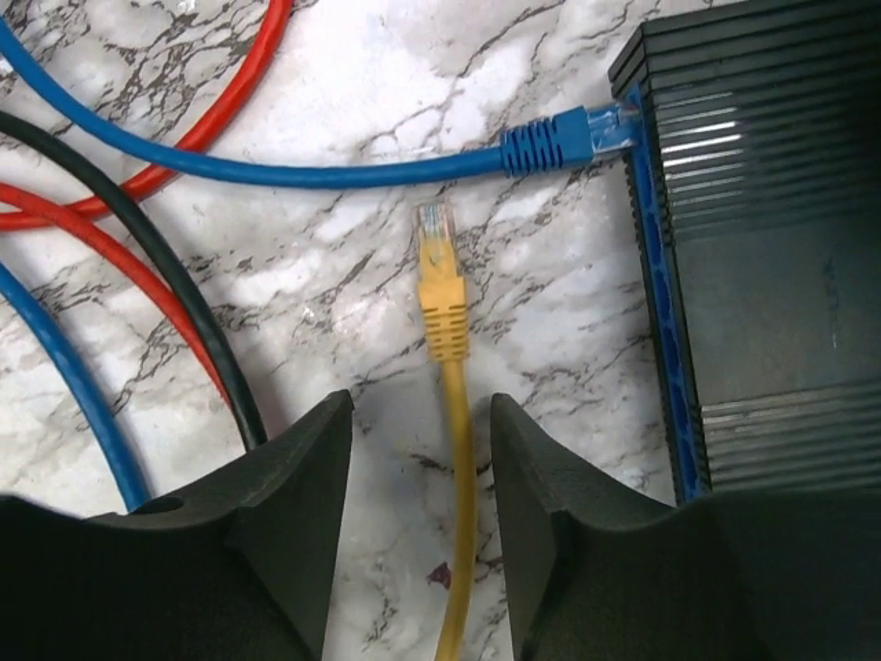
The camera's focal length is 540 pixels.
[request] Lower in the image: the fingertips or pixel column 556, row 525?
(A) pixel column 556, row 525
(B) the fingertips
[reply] A
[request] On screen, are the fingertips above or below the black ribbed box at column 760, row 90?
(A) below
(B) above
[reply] A
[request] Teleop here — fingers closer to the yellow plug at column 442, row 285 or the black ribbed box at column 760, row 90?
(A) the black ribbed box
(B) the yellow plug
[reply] B
